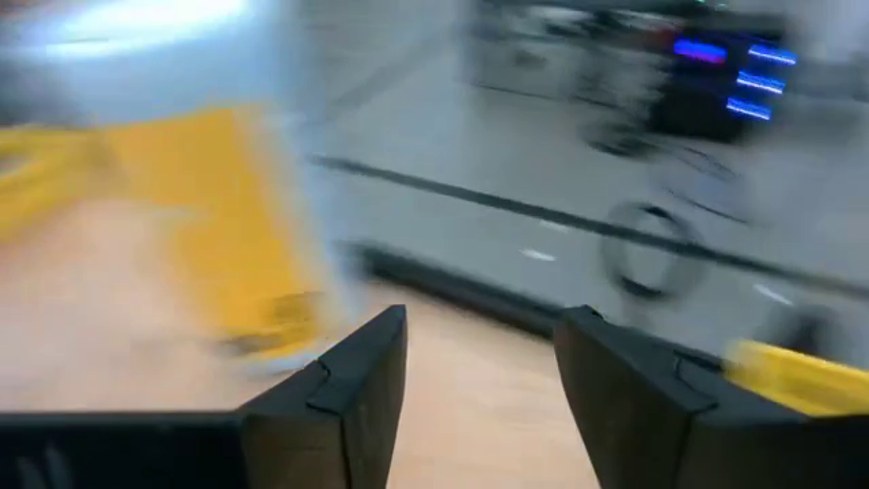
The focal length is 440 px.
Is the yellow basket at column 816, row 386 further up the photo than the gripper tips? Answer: no
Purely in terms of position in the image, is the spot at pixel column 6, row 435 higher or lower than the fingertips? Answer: lower
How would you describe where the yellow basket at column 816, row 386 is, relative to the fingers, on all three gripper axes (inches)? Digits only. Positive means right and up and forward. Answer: 7.0, -3.3, 3.2
